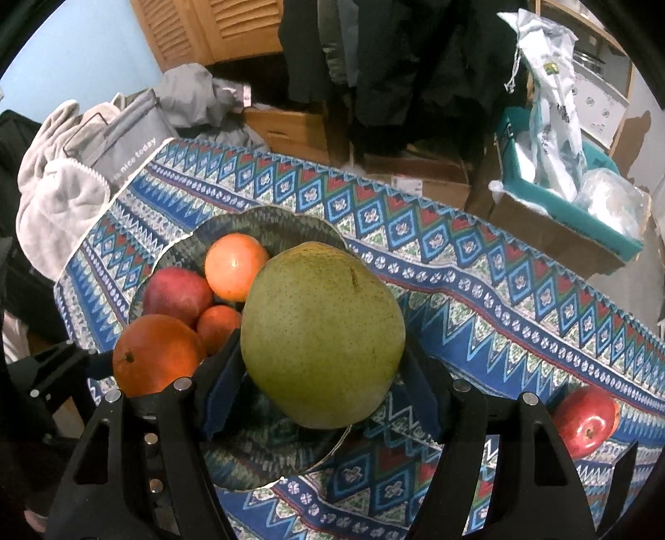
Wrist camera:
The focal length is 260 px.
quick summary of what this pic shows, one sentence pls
A black gripper reaches toward a large yellow-green fruit over a dark bowl of orange and red fruit on a blue patterned cloth, with clothes and boxes behind.
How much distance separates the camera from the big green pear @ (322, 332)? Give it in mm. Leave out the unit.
84
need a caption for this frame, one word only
Fruit
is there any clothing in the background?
Yes, there is
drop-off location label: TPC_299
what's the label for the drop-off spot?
TPC_299
